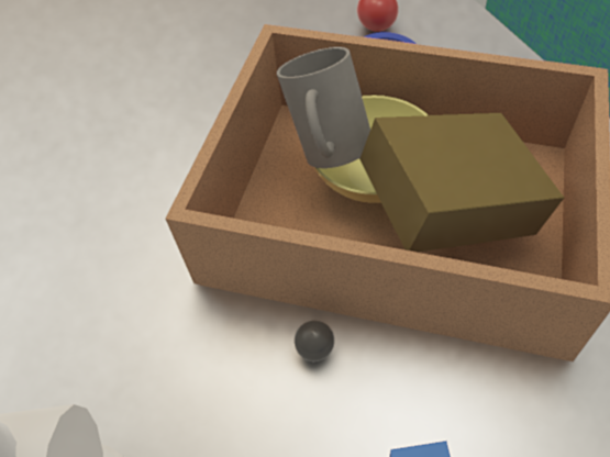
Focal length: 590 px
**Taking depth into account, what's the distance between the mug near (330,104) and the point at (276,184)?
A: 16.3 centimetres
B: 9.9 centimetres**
A

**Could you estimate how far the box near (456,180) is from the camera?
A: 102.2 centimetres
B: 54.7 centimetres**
B

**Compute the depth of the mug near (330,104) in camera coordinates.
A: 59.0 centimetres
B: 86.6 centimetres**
A

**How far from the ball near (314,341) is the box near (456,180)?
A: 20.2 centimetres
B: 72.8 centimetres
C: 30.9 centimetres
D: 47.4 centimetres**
A

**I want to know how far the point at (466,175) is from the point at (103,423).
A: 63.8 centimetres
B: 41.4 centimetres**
B

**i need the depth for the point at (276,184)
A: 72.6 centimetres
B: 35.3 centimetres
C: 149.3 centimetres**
A

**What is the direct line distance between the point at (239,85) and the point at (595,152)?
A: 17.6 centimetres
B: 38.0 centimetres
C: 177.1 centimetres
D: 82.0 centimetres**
B

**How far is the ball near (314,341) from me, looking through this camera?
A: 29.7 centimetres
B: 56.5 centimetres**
B

